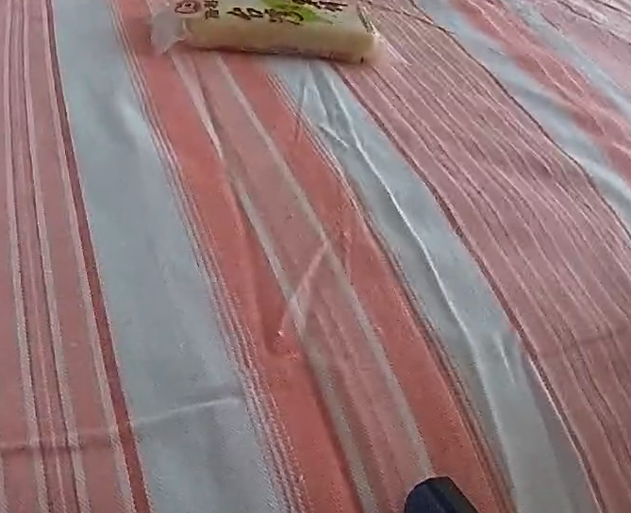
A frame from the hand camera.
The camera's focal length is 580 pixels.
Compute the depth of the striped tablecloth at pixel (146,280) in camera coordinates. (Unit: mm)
143
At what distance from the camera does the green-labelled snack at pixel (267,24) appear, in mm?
225
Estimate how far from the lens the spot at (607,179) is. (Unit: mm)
233
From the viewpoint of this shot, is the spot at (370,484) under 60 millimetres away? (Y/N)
N
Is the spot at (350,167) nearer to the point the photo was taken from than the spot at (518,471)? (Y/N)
N
